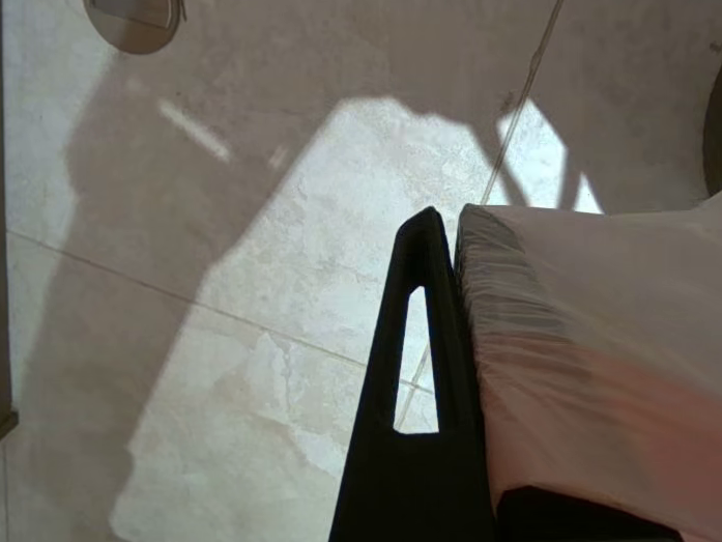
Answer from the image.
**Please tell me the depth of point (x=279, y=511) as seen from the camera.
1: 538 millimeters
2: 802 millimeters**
1: 538 millimeters

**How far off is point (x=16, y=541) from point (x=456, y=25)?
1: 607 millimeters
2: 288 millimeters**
1: 607 millimeters

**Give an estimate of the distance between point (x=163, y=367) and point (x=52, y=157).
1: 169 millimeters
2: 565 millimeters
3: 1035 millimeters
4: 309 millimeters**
1: 169 millimeters

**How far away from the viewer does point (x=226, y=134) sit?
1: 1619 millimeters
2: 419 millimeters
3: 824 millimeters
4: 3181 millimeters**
2: 419 millimeters

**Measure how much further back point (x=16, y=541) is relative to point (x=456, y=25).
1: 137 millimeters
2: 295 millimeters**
2: 295 millimeters

